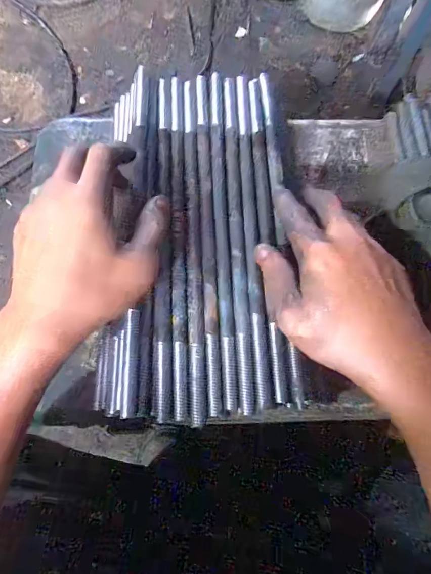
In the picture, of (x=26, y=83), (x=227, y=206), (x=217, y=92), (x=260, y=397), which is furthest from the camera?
(x=26, y=83)

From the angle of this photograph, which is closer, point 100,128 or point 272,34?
point 100,128

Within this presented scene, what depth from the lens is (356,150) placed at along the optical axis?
39.9 cm

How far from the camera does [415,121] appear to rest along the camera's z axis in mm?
385

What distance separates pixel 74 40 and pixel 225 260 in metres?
0.913

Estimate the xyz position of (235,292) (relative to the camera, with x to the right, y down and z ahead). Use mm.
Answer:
(16, 4, 290)

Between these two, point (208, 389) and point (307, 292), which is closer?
point (307, 292)

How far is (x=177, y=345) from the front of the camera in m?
0.278

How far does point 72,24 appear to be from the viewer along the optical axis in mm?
921

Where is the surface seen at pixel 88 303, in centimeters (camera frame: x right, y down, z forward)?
(-7.9, 1.0, 22.9)

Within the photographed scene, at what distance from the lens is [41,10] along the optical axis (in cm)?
93.3

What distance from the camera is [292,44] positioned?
93.3cm

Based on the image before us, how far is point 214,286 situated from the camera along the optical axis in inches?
11.51

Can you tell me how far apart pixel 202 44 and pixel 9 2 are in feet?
1.651

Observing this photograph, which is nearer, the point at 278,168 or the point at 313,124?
the point at 278,168

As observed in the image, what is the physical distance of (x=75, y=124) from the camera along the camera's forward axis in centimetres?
38.5

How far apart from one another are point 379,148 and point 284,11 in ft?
2.516

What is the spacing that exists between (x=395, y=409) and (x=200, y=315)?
14.5 centimetres

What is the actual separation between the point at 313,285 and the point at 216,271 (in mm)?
86

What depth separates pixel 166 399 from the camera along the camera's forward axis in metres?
0.265

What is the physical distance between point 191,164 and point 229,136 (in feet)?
0.150

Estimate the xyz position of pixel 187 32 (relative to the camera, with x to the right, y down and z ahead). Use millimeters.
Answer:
(-70, -643, 925)

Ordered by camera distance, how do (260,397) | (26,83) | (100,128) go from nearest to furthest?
1. (260,397)
2. (100,128)
3. (26,83)
